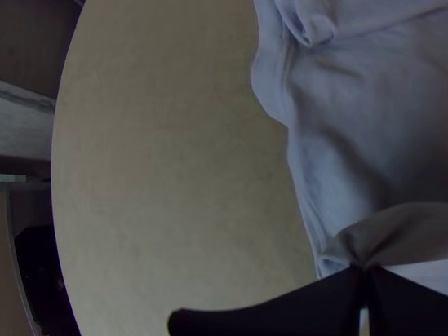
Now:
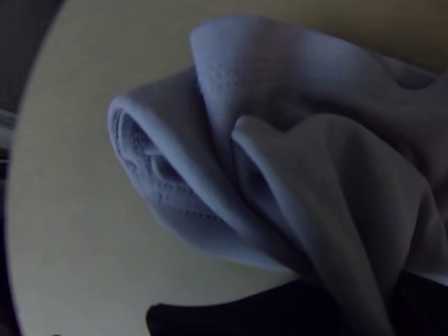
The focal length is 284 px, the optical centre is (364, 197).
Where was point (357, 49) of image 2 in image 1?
out of view
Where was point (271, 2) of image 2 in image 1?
out of view
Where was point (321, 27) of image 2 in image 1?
out of view
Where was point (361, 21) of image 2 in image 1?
out of view
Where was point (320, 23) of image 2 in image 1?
out of view
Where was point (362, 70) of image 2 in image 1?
out of view
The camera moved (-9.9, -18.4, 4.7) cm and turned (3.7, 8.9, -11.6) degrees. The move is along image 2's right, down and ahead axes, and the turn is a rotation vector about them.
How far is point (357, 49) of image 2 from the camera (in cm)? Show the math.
Same point in image 1: out of view, so can't triangulate
Depth by eye ~ 11.1 cm
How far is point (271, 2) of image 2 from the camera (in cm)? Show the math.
Same point in image 1: out of view, so can't triangulate
Depth by eye ~ 11.8 cm
